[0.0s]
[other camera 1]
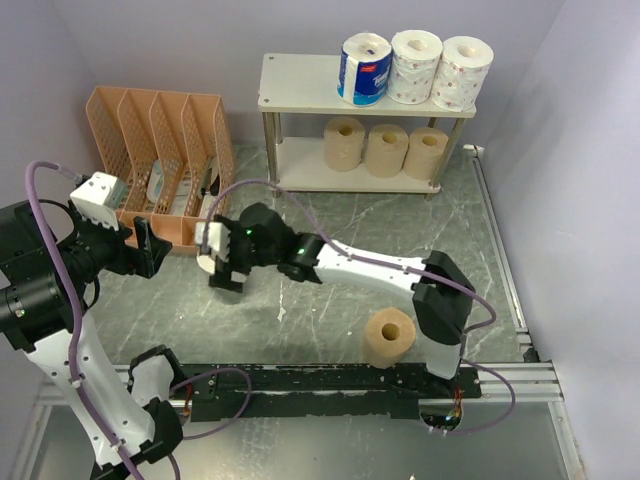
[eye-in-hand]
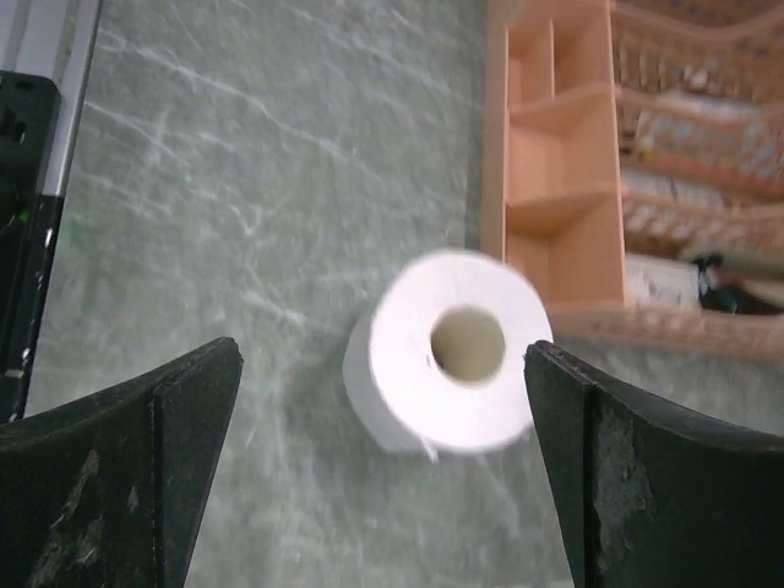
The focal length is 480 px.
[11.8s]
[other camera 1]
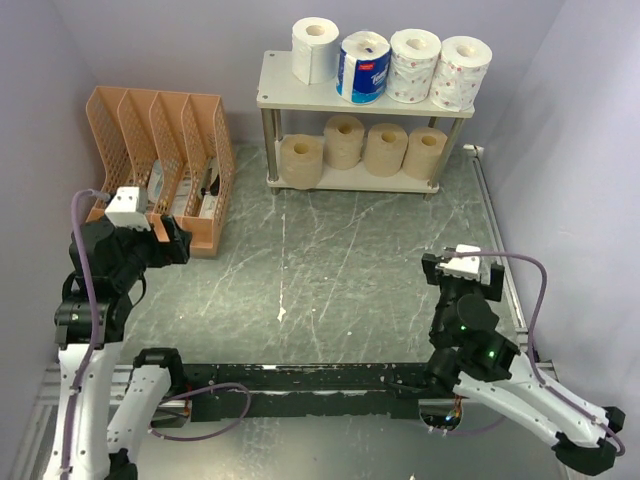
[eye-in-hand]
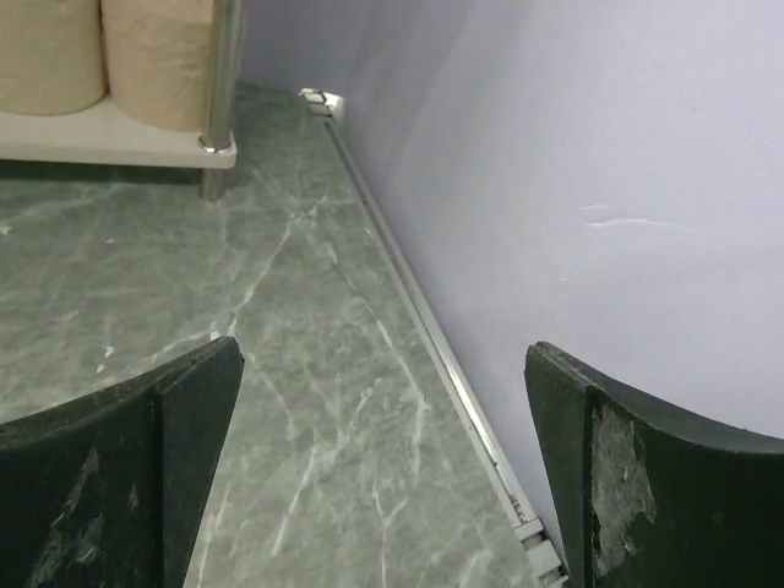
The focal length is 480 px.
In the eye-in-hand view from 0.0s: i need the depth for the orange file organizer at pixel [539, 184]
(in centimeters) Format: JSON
{"result_cm": 38.5}

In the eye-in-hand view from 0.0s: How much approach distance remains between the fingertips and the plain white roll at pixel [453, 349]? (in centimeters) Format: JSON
{"result_cm": 6.3}

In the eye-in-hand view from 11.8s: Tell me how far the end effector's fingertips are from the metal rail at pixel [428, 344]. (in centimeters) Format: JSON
{"result_cm": 34.5}

